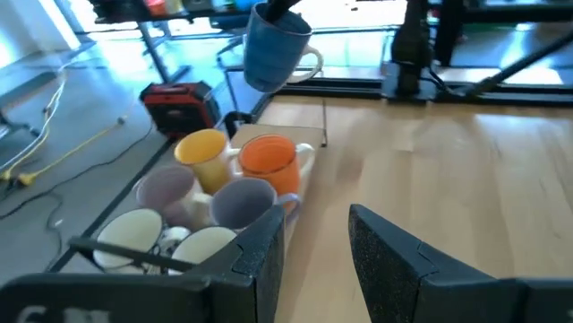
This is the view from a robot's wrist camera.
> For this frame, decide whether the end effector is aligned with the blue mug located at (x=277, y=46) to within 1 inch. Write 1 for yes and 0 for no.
0
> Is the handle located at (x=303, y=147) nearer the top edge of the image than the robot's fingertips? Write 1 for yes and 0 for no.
1
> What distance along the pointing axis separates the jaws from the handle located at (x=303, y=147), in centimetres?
about 33.6 centimetres
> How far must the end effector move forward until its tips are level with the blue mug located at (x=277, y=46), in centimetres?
about 30.8 centimetres
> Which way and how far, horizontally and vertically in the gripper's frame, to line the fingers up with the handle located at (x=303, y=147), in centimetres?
right: 1.0 centimetres and down: 7.4 centimetres
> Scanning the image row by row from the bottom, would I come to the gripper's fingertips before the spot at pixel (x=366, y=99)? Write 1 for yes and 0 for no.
1
